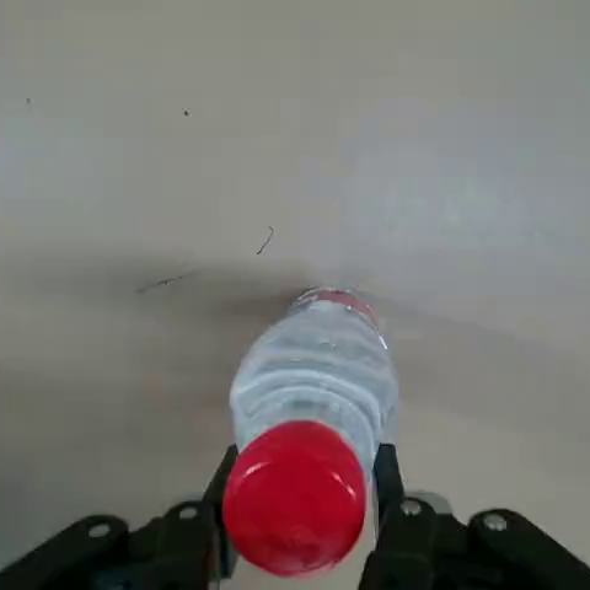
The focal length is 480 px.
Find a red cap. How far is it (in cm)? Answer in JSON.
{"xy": [294, 507], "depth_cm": 11.5}
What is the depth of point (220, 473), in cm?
13.0
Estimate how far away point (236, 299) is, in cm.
31.6
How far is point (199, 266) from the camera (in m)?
0.314
